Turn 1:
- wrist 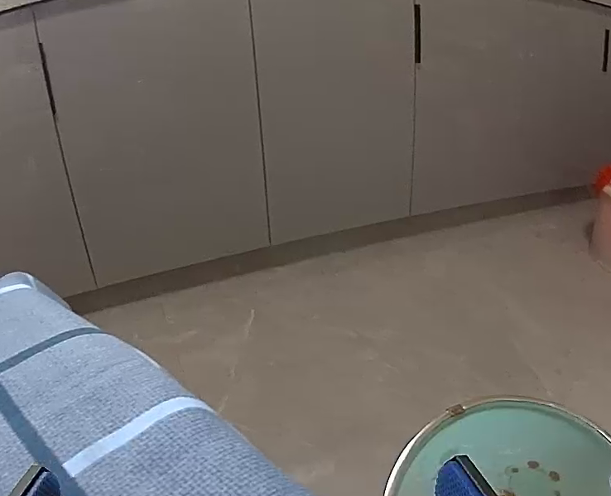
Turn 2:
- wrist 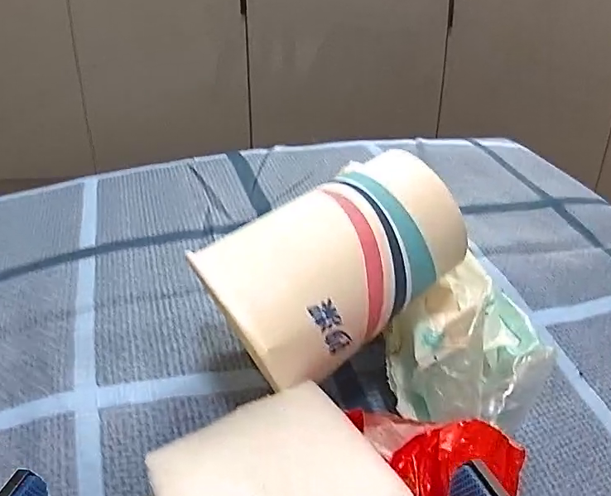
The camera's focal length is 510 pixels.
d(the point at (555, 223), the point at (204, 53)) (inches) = 37.8
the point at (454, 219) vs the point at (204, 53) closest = point at (454, 219)
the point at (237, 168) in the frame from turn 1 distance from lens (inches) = 44.9
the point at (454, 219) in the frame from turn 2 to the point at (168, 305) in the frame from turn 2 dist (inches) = 5.3
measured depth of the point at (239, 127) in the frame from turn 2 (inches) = 46.9
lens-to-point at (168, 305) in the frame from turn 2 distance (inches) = 9.1
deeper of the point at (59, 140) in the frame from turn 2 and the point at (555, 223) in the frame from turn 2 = point at (59, 140) in the frame from turn 2
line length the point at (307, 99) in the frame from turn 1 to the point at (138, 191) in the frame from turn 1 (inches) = 16.9
